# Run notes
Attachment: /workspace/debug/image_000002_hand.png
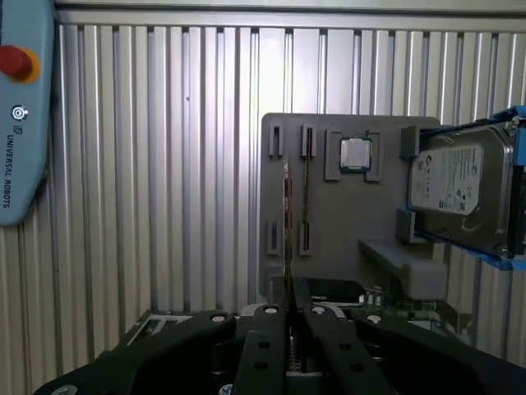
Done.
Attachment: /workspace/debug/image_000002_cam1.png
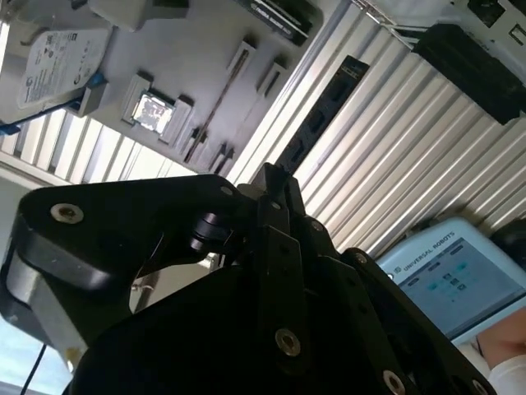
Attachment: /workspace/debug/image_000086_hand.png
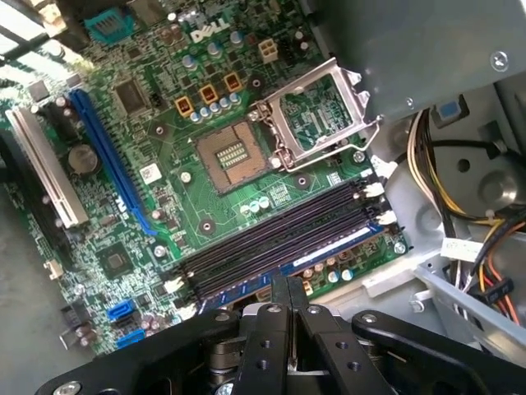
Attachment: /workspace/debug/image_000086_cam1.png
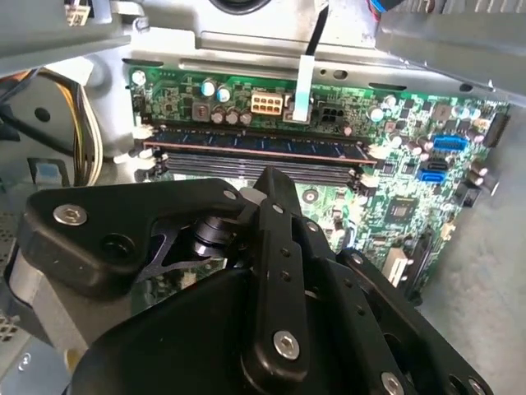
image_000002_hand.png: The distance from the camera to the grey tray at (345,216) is 37.6 cm.
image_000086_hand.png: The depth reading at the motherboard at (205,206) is 23.0 cm.
